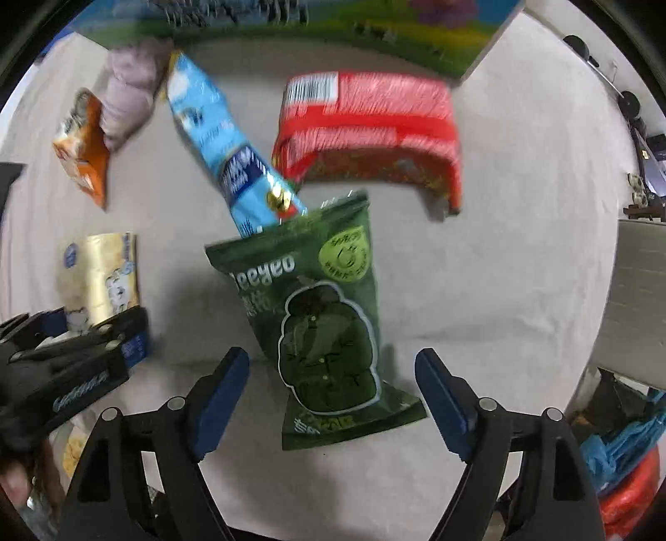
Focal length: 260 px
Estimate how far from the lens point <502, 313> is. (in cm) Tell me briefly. The range from the camera to point <502, 313> is 14.7 centimeters.
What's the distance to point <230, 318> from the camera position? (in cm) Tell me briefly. The depth at point <230, 318> is 15.4 centimeters.
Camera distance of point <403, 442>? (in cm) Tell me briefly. The depth of point <403, 442> is 15.4 centimeters.
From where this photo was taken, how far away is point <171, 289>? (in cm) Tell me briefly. Point <171, 289> is at a depth of 15.6 centimeters.
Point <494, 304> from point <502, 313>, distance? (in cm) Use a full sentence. Point <502, 313> lies at a distance from point <494, 304> of about 1.0 centimeters.
